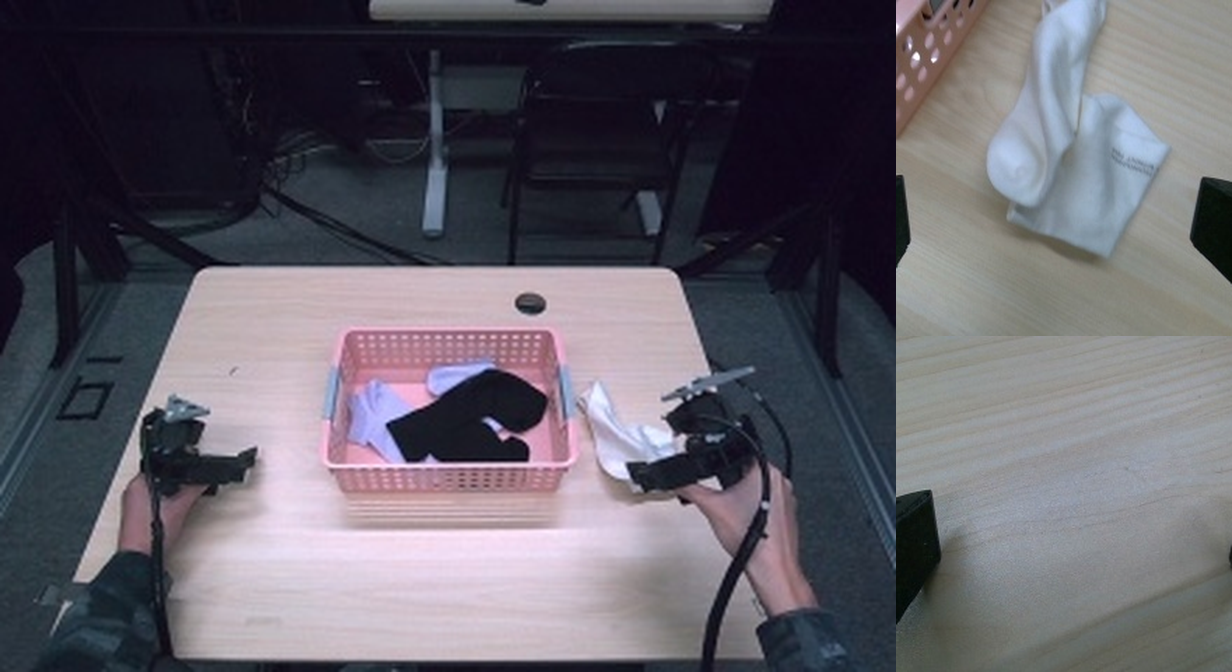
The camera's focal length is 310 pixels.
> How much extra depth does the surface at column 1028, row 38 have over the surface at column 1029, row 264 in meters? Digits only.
0.033
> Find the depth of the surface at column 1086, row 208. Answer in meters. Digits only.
0.196
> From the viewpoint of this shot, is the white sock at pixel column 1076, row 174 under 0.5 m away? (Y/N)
Y
